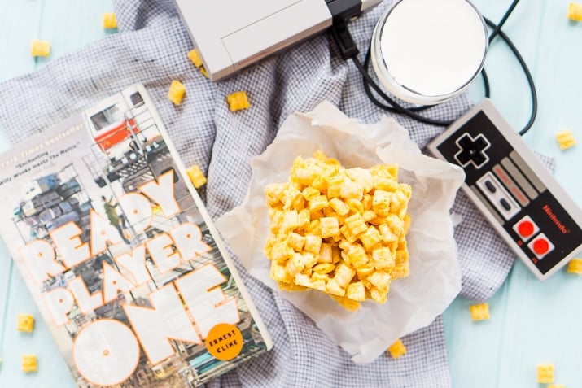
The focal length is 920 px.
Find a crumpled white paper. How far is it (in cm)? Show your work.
Location: (422, 231)
Opposite edges: (287, 119), (424, 326)
Size in pixels = sqrt((424 - 287)^2 + (326 - 119)^2) = 248 px
Physical size: about 16.8 cm
Distance = focal length * physical size / size in pixels = 920 * 16.8 / 248 = 62.3 cm
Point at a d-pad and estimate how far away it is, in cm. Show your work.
Location: (472, 150)
Opposite edges: (455, 142), (488, 157)
Size in pixels = sqrt((488 - 455)^2 + (157 - 142)^2) = 36 px
Physical size: about 2.5 cm
Distance = focal length * physical size / size in pixels = 920 * 2.5 / 36 = 63.9 cm
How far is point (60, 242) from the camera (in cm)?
62.7
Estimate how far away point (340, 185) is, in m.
0.561
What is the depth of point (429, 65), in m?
0.600
